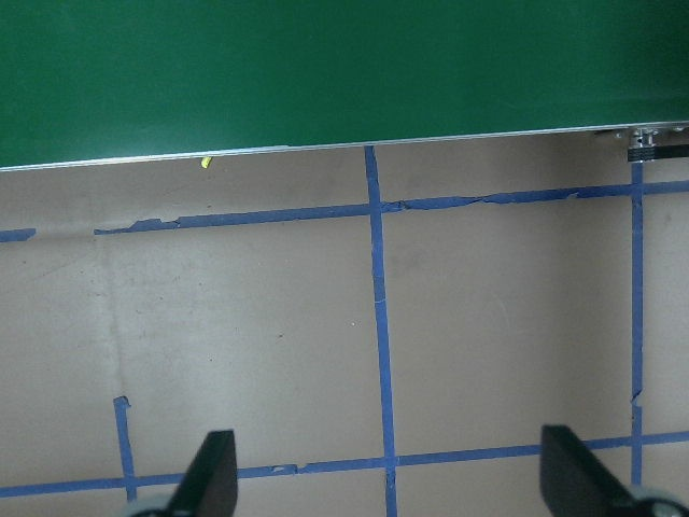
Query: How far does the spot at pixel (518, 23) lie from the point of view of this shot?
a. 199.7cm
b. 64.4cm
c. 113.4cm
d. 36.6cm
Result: d
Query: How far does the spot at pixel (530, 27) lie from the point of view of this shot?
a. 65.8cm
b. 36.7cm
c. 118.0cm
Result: b
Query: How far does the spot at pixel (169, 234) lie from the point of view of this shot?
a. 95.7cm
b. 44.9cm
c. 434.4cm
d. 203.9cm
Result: b
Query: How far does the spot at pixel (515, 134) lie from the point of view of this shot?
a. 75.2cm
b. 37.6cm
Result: b
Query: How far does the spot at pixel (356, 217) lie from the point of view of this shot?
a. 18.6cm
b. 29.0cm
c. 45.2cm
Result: c
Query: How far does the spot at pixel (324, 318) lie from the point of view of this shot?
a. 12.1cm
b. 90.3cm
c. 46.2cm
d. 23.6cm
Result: c
